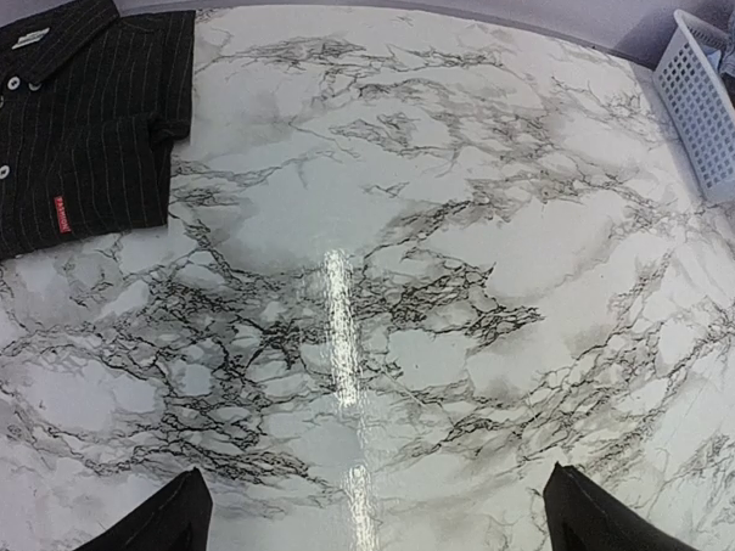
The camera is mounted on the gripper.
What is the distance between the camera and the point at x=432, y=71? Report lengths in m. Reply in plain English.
From the lens, the point at x=432, y=71 is about 0.342 m away.
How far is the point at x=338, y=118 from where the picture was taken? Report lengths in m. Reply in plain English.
The camera is separated from the point at x=338, y=118 by 0.310 m.
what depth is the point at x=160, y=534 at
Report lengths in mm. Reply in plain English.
Along the camera's viewing axis, the point at x=160, y=534 is 67 mm out.
